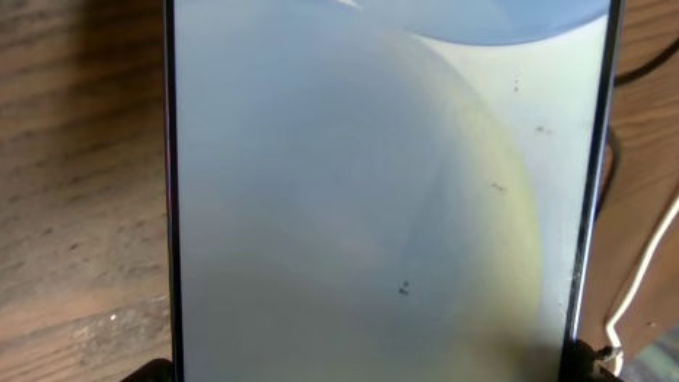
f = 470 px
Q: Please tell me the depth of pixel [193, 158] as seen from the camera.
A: 2.9 inches
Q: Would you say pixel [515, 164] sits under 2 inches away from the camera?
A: no
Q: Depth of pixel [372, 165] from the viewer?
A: 2.9 inches
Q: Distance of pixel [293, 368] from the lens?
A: 3.2 inches
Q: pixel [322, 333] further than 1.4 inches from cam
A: yes
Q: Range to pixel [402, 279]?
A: 3.1 inches
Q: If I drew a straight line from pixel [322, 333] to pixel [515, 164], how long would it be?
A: 1.7 inches
